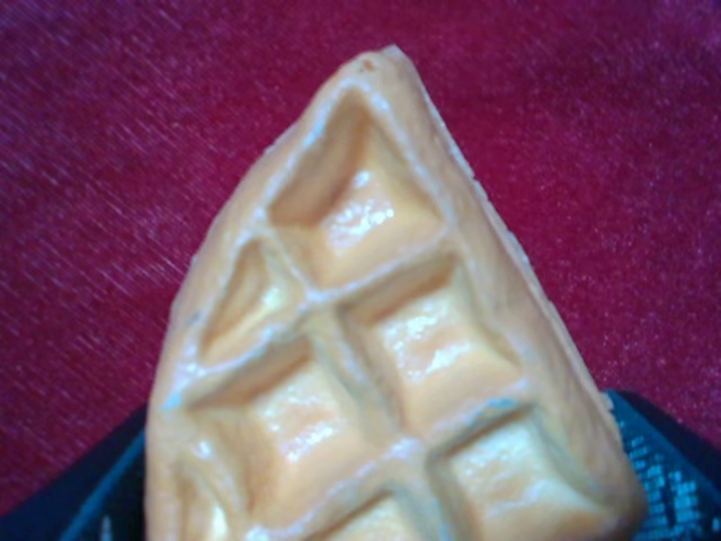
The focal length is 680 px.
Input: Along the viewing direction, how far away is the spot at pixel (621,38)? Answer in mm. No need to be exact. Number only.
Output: 134
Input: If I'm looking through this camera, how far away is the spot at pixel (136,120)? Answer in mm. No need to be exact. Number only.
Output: 135
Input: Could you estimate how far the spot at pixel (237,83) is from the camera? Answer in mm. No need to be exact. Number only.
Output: 134
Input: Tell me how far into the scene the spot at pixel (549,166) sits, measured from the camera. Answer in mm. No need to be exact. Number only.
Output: 136
